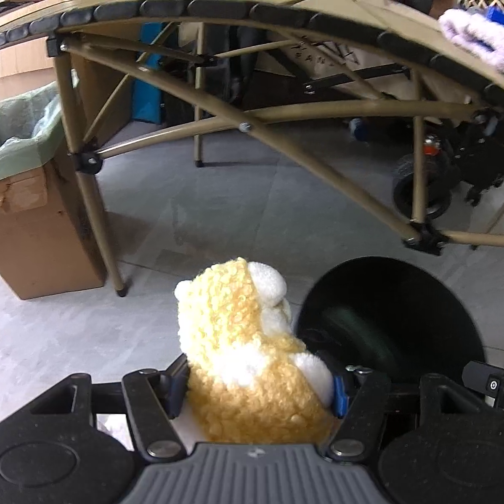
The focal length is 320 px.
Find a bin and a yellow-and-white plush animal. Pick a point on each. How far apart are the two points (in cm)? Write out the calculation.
Bin: at (3, 180), depth ≈ 29.6 cm
Yellow-and-white plush animal: at (258, 387), depth ≈ 10.7 cm
Offset in the image plane ≈ 37.4 cm
Depth offset = 29.6 - 10.7 = 18.9 cm
Distance = √(offset in the image plane² + depth offset²) = √(37.4² + 18.9²) = 41.9 cm
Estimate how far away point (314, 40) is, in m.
0.47
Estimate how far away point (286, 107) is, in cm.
23.5
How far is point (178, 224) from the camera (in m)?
0.68
